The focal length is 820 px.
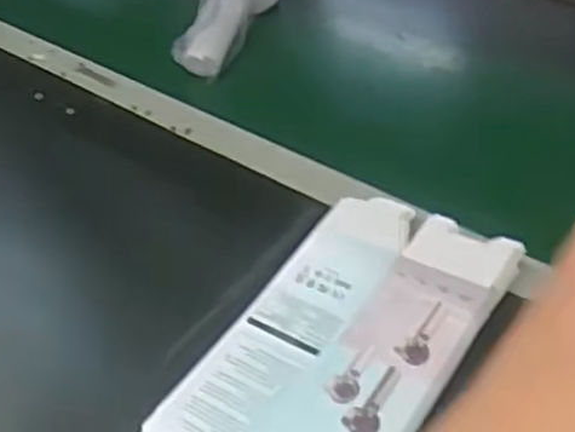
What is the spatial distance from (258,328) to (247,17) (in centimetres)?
34.7

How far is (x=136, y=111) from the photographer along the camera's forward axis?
653 millimetres

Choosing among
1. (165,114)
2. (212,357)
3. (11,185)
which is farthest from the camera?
(11,185)

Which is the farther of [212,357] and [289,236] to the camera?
[289,236]

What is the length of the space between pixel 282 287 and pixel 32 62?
36.8cm

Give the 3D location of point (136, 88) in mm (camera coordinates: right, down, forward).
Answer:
(-127, -107, 687)

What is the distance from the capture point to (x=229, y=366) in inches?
17.62

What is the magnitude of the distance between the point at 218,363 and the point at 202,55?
31.2 centimetres

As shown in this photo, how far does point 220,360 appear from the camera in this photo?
45.4 cm

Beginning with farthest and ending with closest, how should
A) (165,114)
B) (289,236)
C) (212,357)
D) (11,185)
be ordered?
(11,185) > (165,114) > (289,236) > (212,357)

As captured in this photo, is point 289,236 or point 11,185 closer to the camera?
point 289,236

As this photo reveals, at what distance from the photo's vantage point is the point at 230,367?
1.465ft

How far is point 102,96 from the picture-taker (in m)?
0.667

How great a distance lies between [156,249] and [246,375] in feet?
0.788

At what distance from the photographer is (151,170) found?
0.645 metres

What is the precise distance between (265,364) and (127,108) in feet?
0.962

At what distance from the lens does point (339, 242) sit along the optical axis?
49.4 centimetres

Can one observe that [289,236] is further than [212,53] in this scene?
No

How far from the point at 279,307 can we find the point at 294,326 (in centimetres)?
1.6

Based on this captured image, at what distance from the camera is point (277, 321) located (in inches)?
18.30

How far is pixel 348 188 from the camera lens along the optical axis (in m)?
0.561

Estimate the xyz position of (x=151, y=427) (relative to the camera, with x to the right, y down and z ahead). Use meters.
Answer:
(-0.072, 0.112, 0.434)

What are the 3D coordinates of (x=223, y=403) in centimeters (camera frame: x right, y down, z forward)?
(-3.4, 9.9, 43.2)
